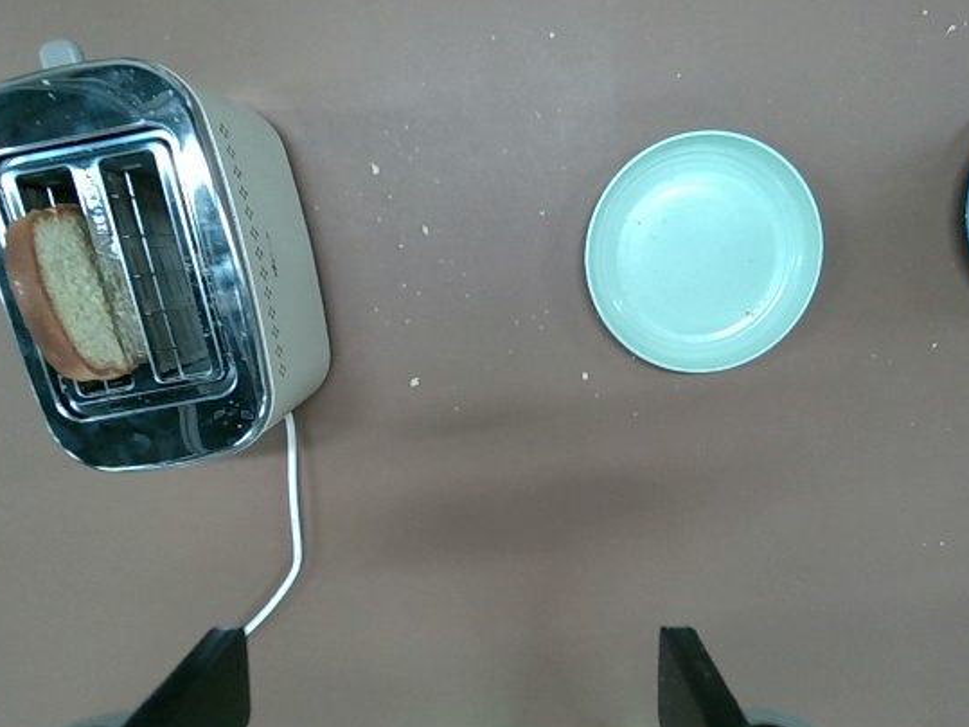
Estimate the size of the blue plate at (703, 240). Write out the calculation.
Real span ≈ 19.8 cm
Edge pixels: (703, 132), (703, 371)
Span in the image = 371 − 132 = 239 px
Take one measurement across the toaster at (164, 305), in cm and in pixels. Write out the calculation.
Real span ≈ 24.5 cm
Edge pixels: (96, 61), (207, 458)
Span in the image = √((207 − 96)² + (458 − 61)²) = 412 px
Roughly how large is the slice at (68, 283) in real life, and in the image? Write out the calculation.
Real span ≈ 10.1 cm
Edge pixels: (42, 212), (103, 379)
Span in the image = √((103 − 42)² + (379 − 212)²) = 178 px
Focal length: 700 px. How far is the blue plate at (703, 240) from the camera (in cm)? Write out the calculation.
Distance from the camera = focal length × real span ÷ span in the image = 700 × 19.8 ÷ 239 = 58.0 cm
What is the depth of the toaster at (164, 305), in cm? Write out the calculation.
Distance from the camera = focal length × real span ÷ span in the image = 700 × 24.5 ÷ 412 = 41.6 cm
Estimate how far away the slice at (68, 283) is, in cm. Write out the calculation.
Distance from the camera = focal length × real span ÷ span in the image = 700 × 10.1 ÷ 178 = 39.7 cm
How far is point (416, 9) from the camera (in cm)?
56.0
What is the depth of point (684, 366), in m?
0.603
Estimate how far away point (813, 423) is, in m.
0.629
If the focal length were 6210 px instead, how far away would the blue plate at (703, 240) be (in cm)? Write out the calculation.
Distance from the camera = focal length × real span ÷ span in the image = 6210 × 19.8 ÷ 239 = 514.5 cm
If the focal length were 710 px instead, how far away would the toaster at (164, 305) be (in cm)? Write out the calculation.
Distance from the camera = focal length × real span ÷ span in the image = 710 × 24.5 ÷ 412 = 42.2 cm
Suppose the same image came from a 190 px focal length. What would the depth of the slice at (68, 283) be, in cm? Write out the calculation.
Distance from the camera = focal length × real span ÷ span in the image = 190 × 10.1 ÷ 178 = 10.8 cm
